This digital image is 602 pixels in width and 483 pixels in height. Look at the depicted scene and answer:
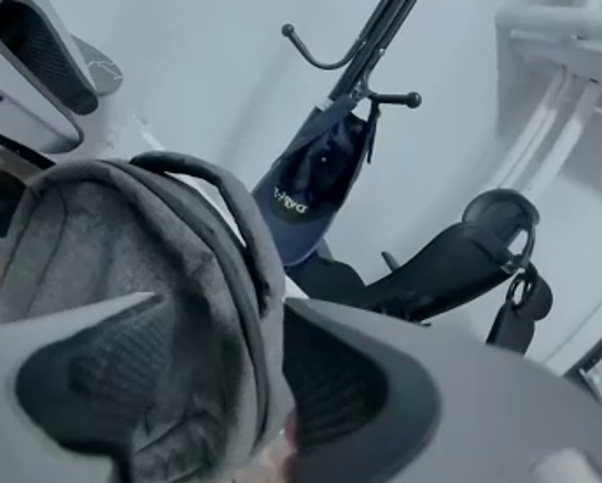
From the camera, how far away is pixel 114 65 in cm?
63.6

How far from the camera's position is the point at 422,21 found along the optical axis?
954 mm

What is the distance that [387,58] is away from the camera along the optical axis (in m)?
1.033

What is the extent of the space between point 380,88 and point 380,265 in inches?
46.60

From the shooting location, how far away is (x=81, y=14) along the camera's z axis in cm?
54.7

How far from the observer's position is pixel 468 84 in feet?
4.039

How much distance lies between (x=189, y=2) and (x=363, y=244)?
1626 millimetres

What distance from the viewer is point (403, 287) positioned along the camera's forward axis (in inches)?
30.39

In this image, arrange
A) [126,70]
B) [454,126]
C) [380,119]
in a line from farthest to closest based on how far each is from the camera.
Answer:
[454,126] → [380,119] → [126,70]

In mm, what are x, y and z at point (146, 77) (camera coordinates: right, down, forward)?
(-627, -665, 815)

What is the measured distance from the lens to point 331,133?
39.0 cm

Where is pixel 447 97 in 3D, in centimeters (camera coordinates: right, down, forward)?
(82.2, -70.3, 124.6)

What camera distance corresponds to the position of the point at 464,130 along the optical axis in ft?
4.635

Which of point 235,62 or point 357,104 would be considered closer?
point 357,104

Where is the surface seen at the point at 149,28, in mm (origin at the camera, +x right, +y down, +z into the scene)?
(-566, -823, 688)

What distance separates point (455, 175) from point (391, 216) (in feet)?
1.618

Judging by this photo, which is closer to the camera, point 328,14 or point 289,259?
point 289,259

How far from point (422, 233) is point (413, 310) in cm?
97.9

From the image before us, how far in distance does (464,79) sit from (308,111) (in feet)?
2.991

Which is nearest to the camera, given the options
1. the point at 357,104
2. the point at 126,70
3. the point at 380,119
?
the point at 357,104

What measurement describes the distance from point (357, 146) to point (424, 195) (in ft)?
4.591

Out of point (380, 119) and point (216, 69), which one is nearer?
point (216, 69)

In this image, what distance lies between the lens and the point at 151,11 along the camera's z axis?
2.114 ft
